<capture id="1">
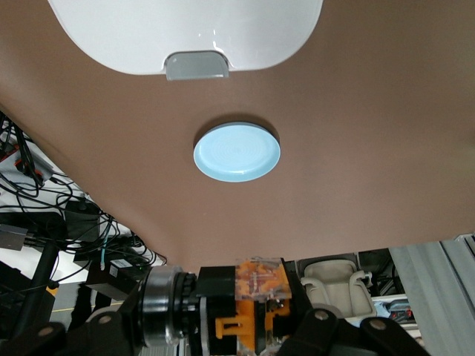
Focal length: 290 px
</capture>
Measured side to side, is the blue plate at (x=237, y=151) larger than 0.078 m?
yep

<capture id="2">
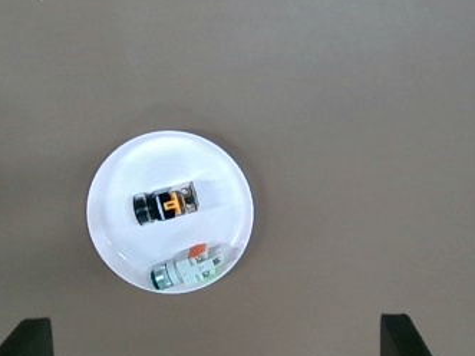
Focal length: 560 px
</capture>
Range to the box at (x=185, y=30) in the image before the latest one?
0.264 m

